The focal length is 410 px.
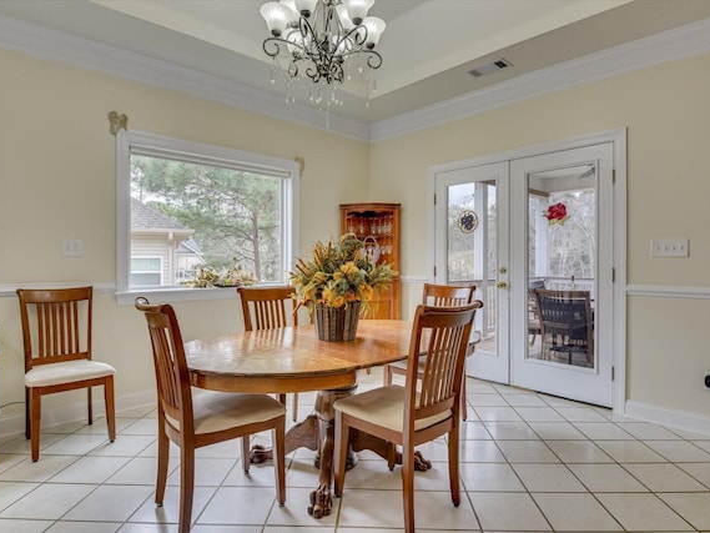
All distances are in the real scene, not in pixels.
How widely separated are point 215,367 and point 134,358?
1.95m

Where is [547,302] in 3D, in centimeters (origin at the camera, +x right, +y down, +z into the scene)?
(161, 30, 339)

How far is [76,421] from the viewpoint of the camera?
293 cm

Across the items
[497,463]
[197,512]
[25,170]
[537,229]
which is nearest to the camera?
[197,512]

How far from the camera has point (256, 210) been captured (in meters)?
4.02

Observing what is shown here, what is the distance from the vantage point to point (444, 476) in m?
2.17

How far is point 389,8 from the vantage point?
9.62ft

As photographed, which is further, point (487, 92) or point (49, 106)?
point (487, 92)

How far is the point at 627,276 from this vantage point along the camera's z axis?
295cm

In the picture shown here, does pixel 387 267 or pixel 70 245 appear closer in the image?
pixel 387 267

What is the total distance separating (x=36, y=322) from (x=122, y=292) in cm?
54

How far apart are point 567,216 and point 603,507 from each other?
216 centimetres

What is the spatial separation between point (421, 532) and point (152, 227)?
2916 mm

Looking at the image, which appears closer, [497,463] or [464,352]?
[464,352]

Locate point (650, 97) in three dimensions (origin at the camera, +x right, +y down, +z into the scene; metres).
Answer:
(2.08, -1.19, 2.84)

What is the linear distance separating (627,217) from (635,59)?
1127mm

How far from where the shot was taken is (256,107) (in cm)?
384

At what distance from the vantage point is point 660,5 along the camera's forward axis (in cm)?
242

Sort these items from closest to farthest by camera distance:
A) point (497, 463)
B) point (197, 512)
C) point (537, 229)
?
point (197, 512)
point (497, 463)
point (537, 229)

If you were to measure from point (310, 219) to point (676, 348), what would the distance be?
327 centimetres

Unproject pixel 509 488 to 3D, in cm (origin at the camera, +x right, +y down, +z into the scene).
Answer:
(78, 112, 204)

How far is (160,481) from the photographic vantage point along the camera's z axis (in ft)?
6.20

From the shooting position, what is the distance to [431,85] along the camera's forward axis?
3.61 m
